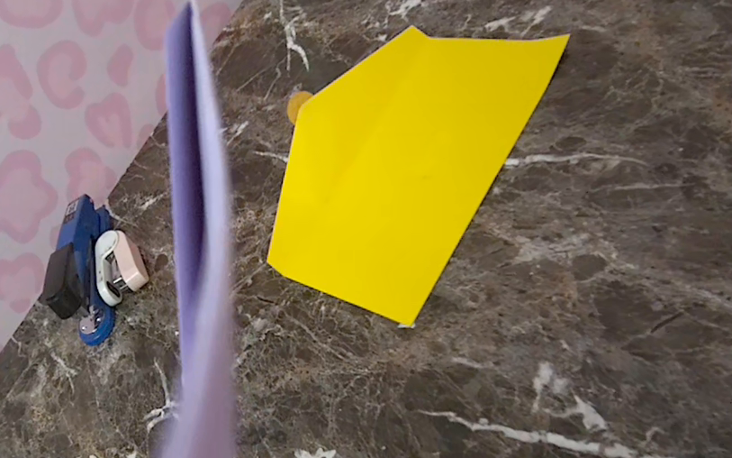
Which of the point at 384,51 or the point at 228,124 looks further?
the point at 228,124

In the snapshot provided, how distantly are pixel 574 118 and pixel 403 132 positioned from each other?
0.363ft

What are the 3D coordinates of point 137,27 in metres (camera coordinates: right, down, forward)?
(-0.242, -0.196, 0.631)

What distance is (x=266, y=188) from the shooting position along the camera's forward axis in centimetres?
51.7

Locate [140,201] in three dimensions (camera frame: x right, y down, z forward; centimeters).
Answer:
(-22.0, -2.6, 56.5)

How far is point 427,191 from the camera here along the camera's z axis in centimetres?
45.2

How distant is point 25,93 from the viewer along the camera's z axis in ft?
1.812

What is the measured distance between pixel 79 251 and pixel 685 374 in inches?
17.22

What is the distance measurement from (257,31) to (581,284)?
1.353ft

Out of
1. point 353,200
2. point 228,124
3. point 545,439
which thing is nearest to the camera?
point 545,439

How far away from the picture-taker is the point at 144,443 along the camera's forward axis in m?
0.420

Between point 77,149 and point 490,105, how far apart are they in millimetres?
405

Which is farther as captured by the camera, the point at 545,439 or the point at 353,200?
the point at 353,200

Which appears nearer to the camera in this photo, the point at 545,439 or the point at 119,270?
the point at 545,439

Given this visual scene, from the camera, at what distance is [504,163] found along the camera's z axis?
44.8cm

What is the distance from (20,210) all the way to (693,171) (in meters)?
0.556

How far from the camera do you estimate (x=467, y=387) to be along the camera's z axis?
0.368 m

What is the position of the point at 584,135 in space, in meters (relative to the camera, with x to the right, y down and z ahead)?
(0.129, -0.050, 0.439)

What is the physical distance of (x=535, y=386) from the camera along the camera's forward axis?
358 mm

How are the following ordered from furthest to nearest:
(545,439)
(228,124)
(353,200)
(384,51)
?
1. (228,124)
2. (384,51)
3. (353,200)
4. (545,439)

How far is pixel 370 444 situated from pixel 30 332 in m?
0.373

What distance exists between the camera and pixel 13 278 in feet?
1.896

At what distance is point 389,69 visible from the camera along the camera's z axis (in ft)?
1.697
